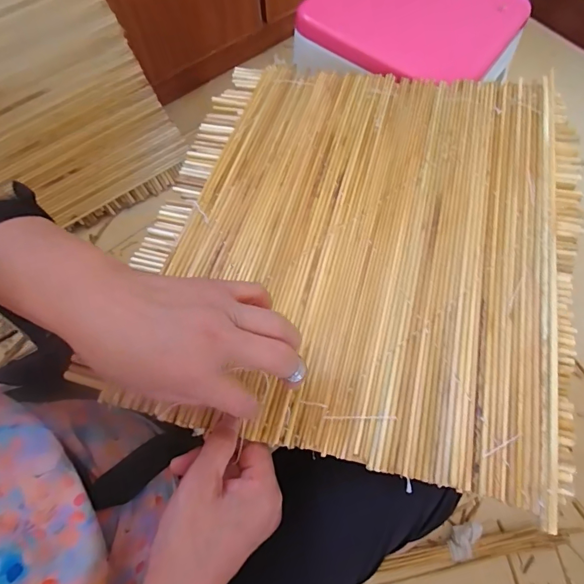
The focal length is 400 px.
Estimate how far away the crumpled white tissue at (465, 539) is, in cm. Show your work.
Opposite edges: (472, 521), (454, 562)
Real size ≈ 7.6 cm
Apparent size = sqrt((472 - 454)^2 + (562 - 521)^2) = 45 px
Distance from the camera = focal length * real size / apparent size = 400 * 7.6 / 45 = 67.6 cm
